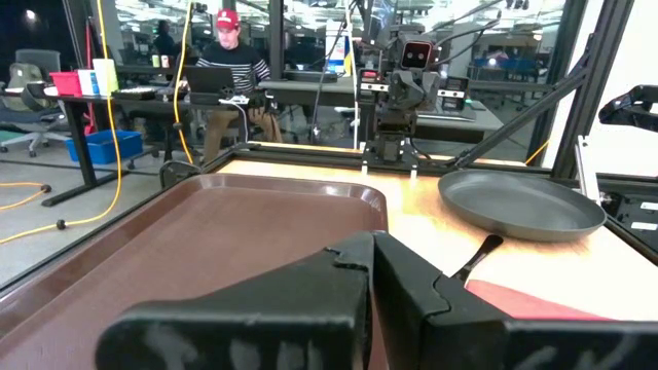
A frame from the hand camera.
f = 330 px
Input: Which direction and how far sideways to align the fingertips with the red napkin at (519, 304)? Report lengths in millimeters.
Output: 182 millimeters to the right, approximately.
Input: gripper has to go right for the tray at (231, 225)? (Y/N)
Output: N
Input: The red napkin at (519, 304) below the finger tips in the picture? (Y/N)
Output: Y.
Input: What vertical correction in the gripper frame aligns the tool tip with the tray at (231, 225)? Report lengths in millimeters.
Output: It's 165 millimeters down in the gripper's frame.
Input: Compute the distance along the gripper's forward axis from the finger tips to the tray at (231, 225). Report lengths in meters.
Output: Looks like 0.349 meters.
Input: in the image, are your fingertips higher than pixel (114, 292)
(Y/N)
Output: Y.
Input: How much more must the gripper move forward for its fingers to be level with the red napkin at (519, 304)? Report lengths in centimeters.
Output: That'd be 18.3 centimeters.
